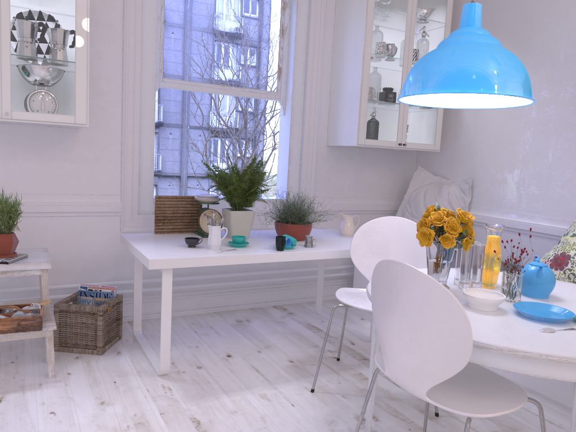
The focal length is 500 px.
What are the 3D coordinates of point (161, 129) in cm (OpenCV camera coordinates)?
(-168, -115, 659)

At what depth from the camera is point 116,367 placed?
2594 mm

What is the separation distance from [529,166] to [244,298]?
7.28ft

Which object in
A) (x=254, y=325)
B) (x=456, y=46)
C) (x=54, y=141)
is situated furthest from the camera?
(x=254, y=325)

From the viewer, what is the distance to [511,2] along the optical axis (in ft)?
11.6

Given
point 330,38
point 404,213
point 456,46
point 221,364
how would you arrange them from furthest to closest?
point 404,213, point 330,38, point 221,364, point 456,46

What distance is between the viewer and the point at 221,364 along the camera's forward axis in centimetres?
270

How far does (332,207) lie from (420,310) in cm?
258

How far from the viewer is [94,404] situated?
2210mm

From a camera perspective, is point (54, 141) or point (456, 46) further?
point (54, 141)

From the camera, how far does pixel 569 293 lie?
2.09 metres

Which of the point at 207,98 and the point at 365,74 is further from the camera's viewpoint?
the point at 207,98

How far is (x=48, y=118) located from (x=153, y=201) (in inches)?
36.4

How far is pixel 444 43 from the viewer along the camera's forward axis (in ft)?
6.84

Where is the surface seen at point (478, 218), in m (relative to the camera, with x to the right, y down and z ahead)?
(1.44, 0.02, 3.77)

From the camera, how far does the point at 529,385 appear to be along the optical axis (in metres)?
2.61

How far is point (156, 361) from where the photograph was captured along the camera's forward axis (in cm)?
266

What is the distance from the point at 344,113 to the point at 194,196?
4.35 feet

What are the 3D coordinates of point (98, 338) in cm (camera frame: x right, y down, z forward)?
(-103, 67, 272)

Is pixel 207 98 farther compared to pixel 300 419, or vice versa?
pixel 207 98

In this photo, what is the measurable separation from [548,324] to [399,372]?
0.55 metres

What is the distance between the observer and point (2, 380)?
238cm

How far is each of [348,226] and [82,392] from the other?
73.0 inches
